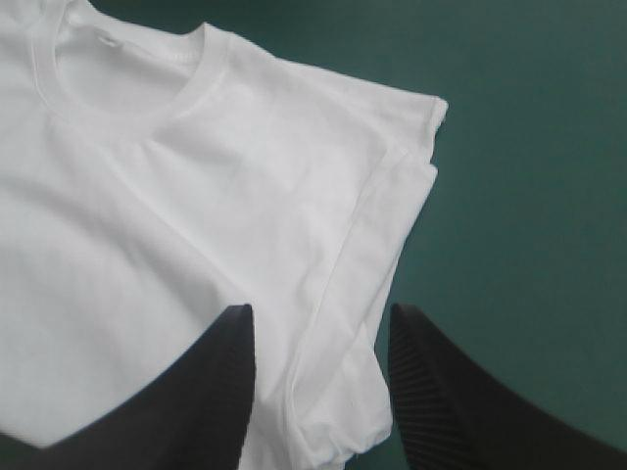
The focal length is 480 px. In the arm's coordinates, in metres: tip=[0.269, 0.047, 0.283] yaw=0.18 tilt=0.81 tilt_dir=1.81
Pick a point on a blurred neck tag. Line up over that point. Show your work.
Blurred neck tag: pixel (107, 40)
Spot straight below the gripper: (328, 398)
Offset right in the picture ≈ -0.188 m
Offset up in the picture ≈ 0.281 m
Picture right, in the arm's axes = (cos(yaw), sin(yaw)) = (cos(0.18), sin(0.18)) = (0.984, 0.179)
Picture up, in the arm's axes = (-sin(yaw), cos(yaw)) = (-0.179, 0.984)
Move = offset right · picture right + offset up · picture up = -0.188 · (0.984, 0.179) + 0.281 · (-0.179, 0.984) = (-0.235, 0.243) m
New position = tip + move = (0.269, 0.047) + (-0.235, 0.243) = (0.034, 0.290) m
Distance to move = √((-0.235)² + 0.243²) = 0.338 m
Lined up before the move (within 0.02 m)? 0.338 ≥ 0.02, so no
